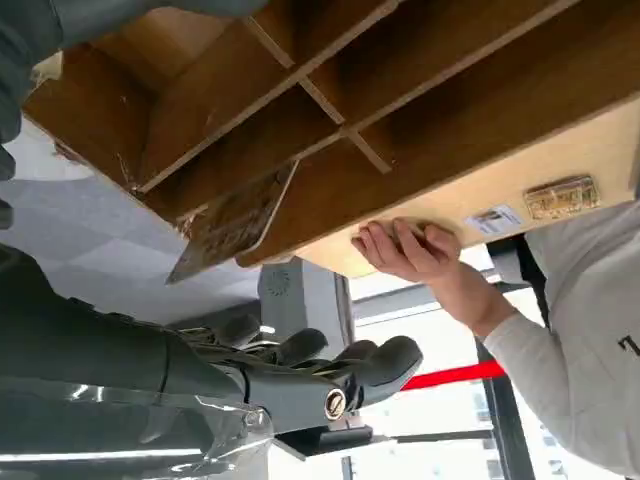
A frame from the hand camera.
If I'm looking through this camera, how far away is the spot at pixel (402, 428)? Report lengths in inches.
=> 149.2 inches from the camera.
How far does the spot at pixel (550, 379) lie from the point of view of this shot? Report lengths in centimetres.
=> Roughly 72.4 centimetres.
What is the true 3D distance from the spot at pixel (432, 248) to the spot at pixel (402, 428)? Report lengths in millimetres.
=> Just about 3671 millimetres.
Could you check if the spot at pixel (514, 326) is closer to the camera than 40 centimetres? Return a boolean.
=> False
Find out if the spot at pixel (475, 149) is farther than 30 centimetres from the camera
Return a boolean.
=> False
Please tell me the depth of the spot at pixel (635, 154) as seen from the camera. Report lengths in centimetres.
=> Roughly 44.7 centimetres.
